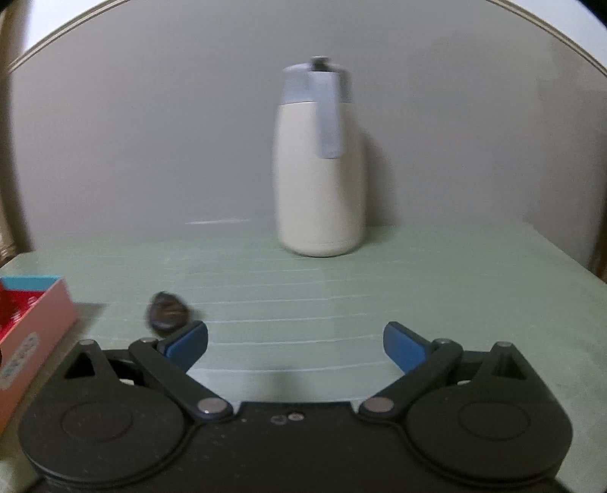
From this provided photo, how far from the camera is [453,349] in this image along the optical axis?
0.080 meters

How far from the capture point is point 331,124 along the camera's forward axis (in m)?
0.275

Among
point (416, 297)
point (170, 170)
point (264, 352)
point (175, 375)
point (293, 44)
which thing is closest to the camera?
point (175, 375)

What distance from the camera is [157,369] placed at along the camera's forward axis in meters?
0.070

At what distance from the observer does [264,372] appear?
21.0 cm

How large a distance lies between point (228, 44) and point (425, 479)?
1.790 feet

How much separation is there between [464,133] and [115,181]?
0.684 meters

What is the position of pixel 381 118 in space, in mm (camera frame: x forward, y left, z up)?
(426, -147, 238)

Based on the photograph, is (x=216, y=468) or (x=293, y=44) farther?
(x=293, y=44)

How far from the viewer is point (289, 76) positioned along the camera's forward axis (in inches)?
12.29

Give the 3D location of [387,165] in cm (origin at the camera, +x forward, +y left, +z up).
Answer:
(45.9, -16.1, 16.1)

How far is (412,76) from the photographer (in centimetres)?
39.1

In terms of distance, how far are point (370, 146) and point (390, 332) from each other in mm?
404

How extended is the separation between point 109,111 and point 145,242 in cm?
28.1

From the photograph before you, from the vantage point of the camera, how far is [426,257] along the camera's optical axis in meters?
0.375

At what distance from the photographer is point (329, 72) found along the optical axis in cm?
27.0

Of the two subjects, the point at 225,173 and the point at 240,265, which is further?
the point at 225,173

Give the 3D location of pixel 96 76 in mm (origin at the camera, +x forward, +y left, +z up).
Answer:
(375, 402, 369)

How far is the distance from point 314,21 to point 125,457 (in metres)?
0.548

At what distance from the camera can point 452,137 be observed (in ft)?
1.416

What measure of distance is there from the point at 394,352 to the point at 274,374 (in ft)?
0.395

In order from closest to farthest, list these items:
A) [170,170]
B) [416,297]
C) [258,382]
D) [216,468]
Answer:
[216,468] < [258,382] < [416,297] < [170,170]
